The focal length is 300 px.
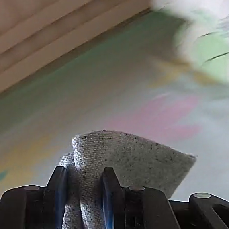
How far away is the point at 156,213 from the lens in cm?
8.2

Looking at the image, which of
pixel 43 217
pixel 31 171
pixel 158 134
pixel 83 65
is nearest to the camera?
pixel 43 217

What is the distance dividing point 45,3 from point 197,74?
787 millimetres

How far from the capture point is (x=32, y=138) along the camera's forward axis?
0.821m

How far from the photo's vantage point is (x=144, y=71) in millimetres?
821

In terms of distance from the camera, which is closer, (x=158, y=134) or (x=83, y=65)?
(x=158, y=134)

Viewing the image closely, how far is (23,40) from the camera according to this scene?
1.192 meters

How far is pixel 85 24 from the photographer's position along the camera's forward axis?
3.994 ft

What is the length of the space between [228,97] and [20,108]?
79.1 cm

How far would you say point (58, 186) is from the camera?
0.106 meters

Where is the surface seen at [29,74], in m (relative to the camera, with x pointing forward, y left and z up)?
(1.259, 0.365, 0.174)

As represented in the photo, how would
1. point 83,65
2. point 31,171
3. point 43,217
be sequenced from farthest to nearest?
point 83,65, point 31,171, point 43,217

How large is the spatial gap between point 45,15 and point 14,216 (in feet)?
3.951

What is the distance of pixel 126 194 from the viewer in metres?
0.102

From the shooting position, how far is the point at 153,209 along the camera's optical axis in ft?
0.277

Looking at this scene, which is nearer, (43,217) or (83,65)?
(43,217)

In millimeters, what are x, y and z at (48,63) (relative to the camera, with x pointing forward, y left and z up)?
(1246, 280, 220)

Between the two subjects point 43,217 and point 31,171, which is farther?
point 31,171

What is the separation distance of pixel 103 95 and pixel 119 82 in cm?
6.1

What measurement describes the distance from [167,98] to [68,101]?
14.49 inches

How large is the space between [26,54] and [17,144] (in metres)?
0.538

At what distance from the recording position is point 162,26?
3.516 feet

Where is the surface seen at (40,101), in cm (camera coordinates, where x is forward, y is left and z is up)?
(103.2, 25.7, 4.6)
